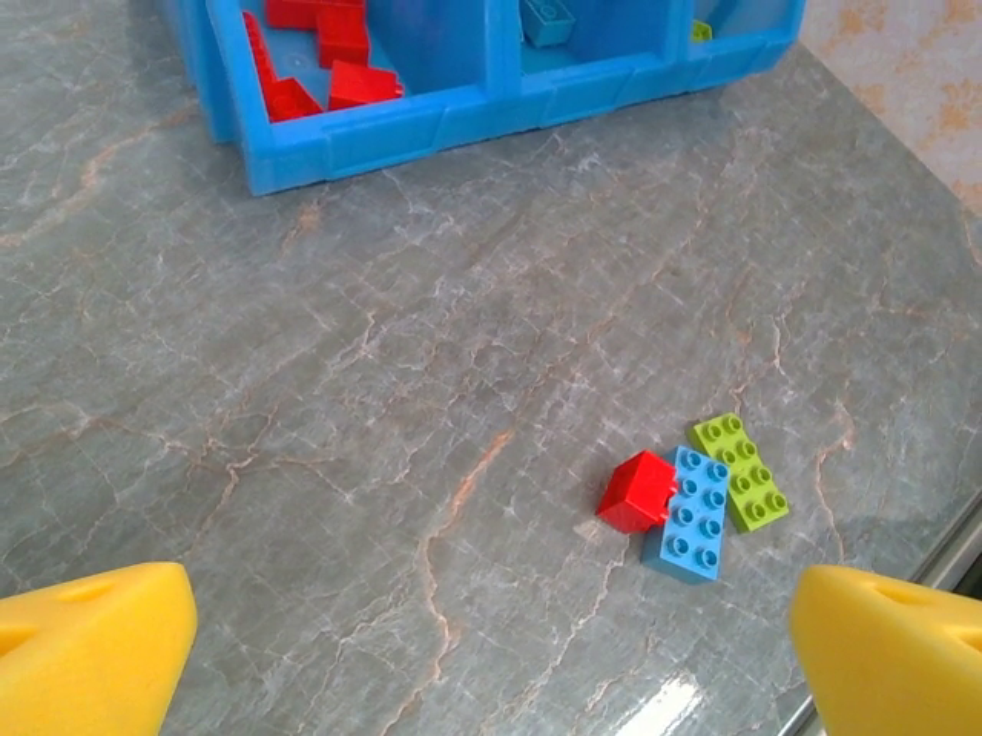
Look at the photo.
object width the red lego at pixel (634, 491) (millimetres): 33
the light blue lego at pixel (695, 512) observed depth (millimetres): 306
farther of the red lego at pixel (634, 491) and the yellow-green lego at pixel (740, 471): yellow-green lego
